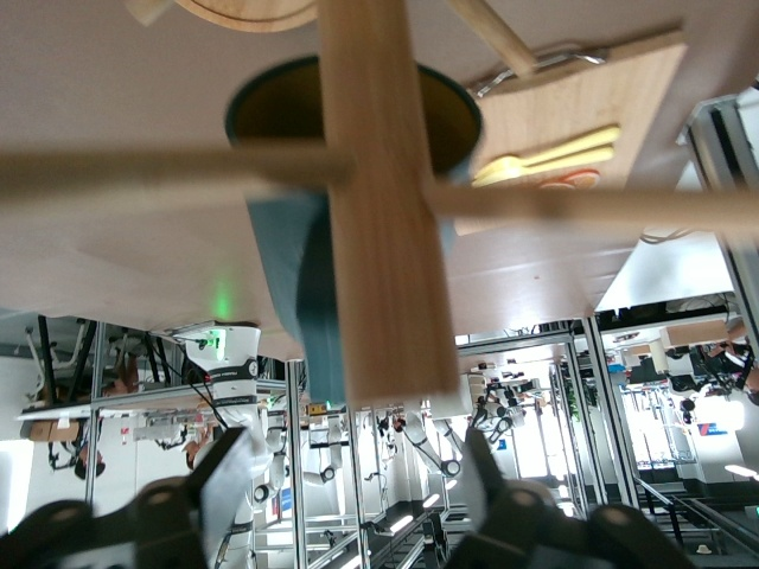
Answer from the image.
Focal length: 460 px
Check whether the cup at pixel (294, 254) lies right of the TCP. -> no
